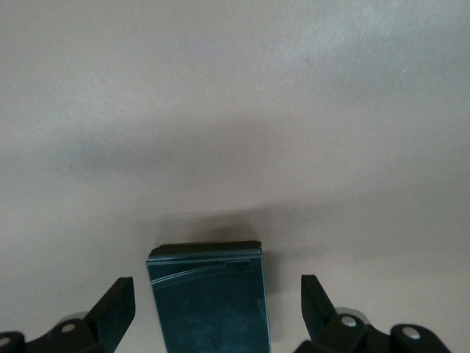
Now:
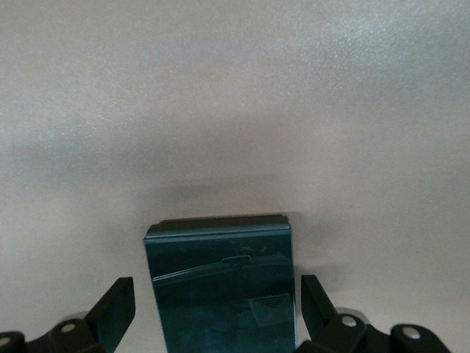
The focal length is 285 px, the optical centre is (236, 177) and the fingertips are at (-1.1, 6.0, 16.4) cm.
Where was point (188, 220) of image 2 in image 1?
[182, 244]
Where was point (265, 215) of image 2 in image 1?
[243, 240]
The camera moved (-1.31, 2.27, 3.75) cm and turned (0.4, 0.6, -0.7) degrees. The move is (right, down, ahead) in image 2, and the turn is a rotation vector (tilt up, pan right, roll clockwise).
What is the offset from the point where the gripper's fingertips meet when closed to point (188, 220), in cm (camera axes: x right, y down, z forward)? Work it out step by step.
Match in image 1: (182, 244)
Lens distortion: small
Corrected for the turn = (182, 244) rotated by (-0.4, -0.6, 0.7) degrees = (178, 246)
Shift in y = 246 - 220 = 26 px
Pixels from centre = 246 - 177 = 69 px
Depth = (focal length × move down - pixels from centre × move ahead) / shift = (285 × 2.27 - 69 × 3.75) / 26 = (646.95 - 258.75) / 26 = 388.2 / 26 = 14.9 cm
Right of the camera = (x - centre x) × depth / focal length = (188 - 236) × 14.9 / 285 = -2.5 cm
Down from the camera = (y - centre y) × depth / focal length = (220 - 177) × 14.9 / 285 = 2.2 cm
Offset = (right, down, depth) - fingertips = (-2.5, 2.2, 14.9) - (-1.1, 6.0, 16.4) = (-1.4, -3.8, -1.5) cm
Between the fingers? no
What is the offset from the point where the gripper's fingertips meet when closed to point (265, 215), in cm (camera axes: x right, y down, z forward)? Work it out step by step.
Match in image 1: (243, 240)
Lens distortion: small
Corrected for the turn = (243, 240) rotated by (-0.4, -0.6, 0.7) degrees = (239, 242)
Shift in y = 242 - 215 = 27 px
Pixels from centre = 242 - 177 = 65 px
Depth = (focal length × move down - pixels from centre × move ahead) / shift = (285 × 2.27 - 65 × 3.75) / 27 = (646.95 - 243.75) / 27 = 403.2 / 27 = 14.9 cm
Right of the camera = (x - centre x) × depth / focal length = (265 - 236) × 14.9 / 285 = 1.5 cm
Down from the camera = (y - centre y) × depth / focal length = (215 - 177) × 14.9 / 285 = 2.0 cm
Offset = (right, down, depth) - fingertips = (1.5, 2.0, 14.9) - (-1.1, 6.0, 16.4) = (2.6, -4.0, -1.5) cm
Between the fingers? no
